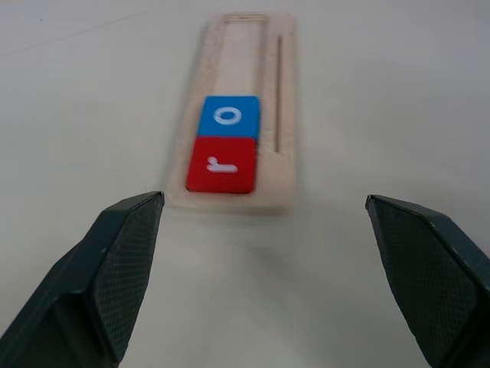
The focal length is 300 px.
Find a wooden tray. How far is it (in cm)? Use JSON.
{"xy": [247, 54], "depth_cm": 21.4}
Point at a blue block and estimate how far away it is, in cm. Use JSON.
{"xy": [227, 115], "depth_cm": 16.7}
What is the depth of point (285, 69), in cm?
20.1
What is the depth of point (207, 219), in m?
0.142
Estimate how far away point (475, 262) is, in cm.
6.0
